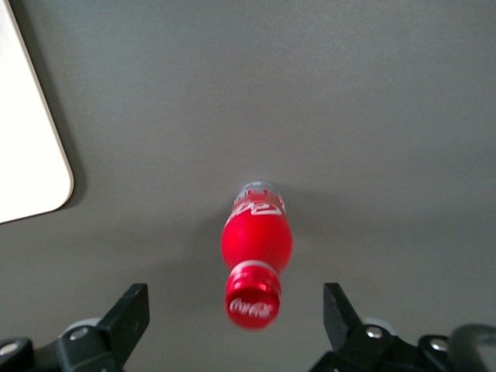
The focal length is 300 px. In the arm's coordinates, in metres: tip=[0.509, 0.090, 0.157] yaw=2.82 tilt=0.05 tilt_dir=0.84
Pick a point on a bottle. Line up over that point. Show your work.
Bottle: at (256, 240)
Spot straight below the gripper: (232, 289)
Offset right in the image ~ 0.012 m
Offset up in the image ~ 0.012 m
Image right, in the arm's axes = (cos(yaw), sin(yaw)) = (cos(2.82), sin(2.82)) = (-0.949, 0.316)
Image up, in the arm's axes = (-sin(yaw), cos(yaw)) = (-0.316, -0.949)
Move = offset right * image right + offset up * image up = 0.012 * (-0.949, 0.316) + 0.012 * (-0.316, -0.949) = (-0.015, -0.008) m
New position = tip + move = (0.509, 0.090) + (-0.015, -0.008) = (0.494, 0.082) m
Distance to move = sqrt((-0.015)**2 + (-0.008)**2) = 0.017 m
Already lined up (within 0.02 m)? 0.017 < 0.02, so yes
